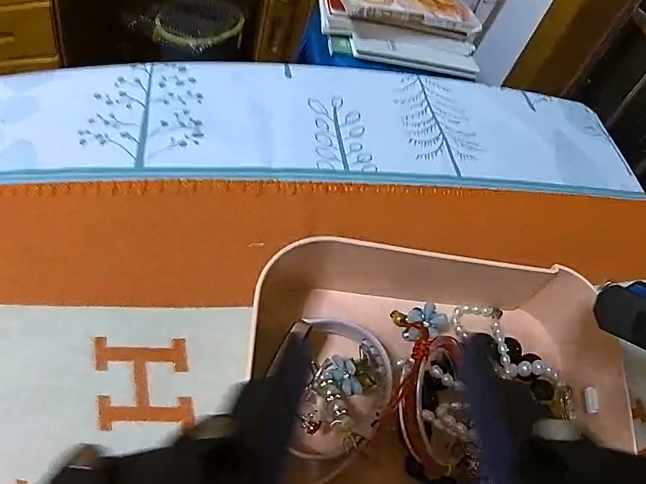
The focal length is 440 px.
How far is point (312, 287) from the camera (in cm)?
21.6
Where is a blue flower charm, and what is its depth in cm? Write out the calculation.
Location: (343, 374)
Opposite edges: (332, 357), (359, 394)
Size in the image = √((359 - 332)² + (394 - 357)²) = 46 px
Physical size ≈ 2.1 cm
Distance from the camera = focal length × physical size / size in the image = 440 × 2.1 / 46 = 20.1 cm
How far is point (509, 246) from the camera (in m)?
0.28
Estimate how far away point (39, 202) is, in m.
0.19
